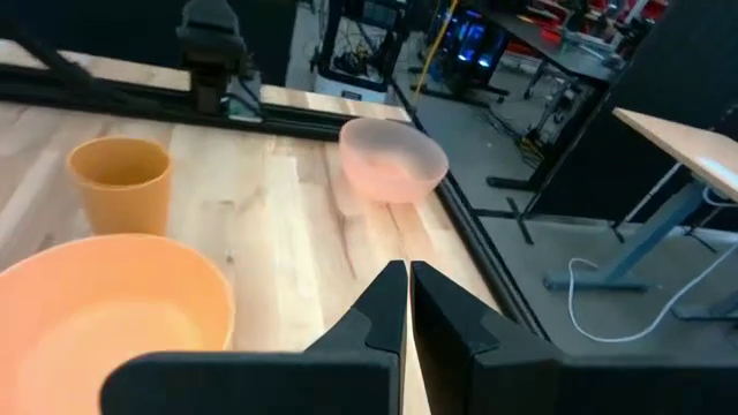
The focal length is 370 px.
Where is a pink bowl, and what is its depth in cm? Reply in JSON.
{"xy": [393, 159], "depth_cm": 67.5}
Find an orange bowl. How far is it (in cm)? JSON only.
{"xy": [117, 297], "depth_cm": 32.6}
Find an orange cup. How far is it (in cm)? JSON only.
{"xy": [119, 166], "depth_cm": 35.9}
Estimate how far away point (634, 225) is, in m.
2.724
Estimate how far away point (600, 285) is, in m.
1.976
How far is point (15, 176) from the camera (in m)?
0.410
